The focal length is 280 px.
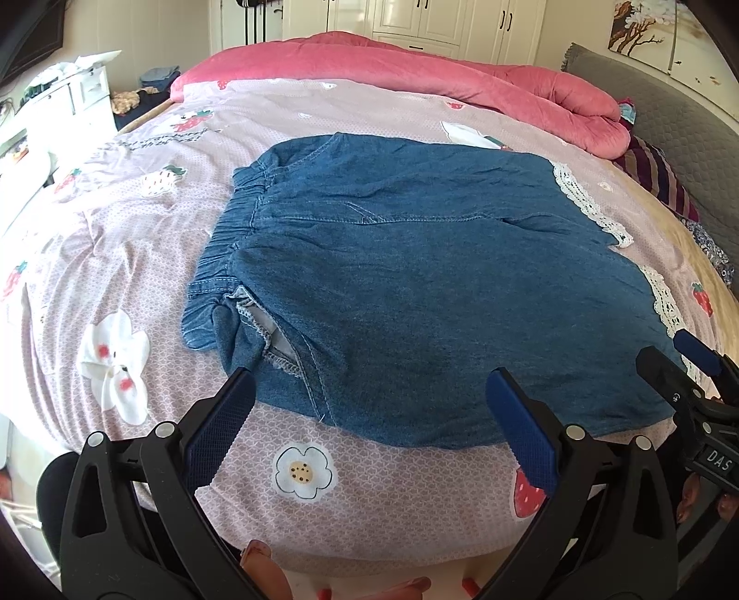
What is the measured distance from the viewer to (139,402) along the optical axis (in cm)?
12.2

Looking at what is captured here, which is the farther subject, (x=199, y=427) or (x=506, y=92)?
(x=506, y=92)

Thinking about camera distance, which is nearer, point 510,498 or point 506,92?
point 510,498

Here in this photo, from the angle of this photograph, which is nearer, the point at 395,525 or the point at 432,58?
the point at 395,525

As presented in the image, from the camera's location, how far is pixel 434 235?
21.9 cm

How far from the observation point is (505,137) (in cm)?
44.0

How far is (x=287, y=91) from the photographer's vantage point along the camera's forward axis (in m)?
0.489

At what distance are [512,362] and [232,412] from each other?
0.148 meters

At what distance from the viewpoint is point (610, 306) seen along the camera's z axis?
0.613 feet

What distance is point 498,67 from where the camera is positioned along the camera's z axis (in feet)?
2.687

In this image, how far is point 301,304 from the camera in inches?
5.43

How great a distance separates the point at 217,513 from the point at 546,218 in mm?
356

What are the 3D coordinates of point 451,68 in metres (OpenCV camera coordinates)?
(0.211, -0.583, 0.536)

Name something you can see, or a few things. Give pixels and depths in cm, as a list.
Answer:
- bed sheet (153, 142): 34.7 cm

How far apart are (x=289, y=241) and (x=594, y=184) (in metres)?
0.561

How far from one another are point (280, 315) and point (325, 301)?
25 millimetres

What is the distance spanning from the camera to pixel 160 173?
0.867ft

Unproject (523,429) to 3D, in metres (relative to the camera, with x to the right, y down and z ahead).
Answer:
(0.050, 0.043, 0.074)
